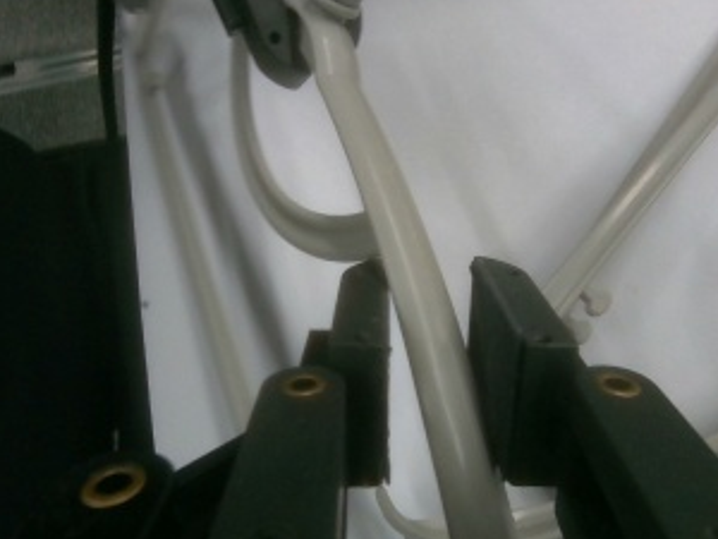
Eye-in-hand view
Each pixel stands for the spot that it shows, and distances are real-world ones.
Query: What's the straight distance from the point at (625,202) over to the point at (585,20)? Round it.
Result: Around 13 cm.
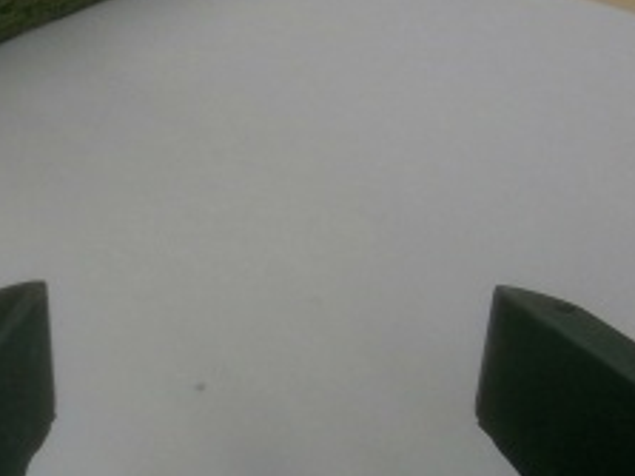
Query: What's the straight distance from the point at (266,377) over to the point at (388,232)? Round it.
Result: Around 9 cm.
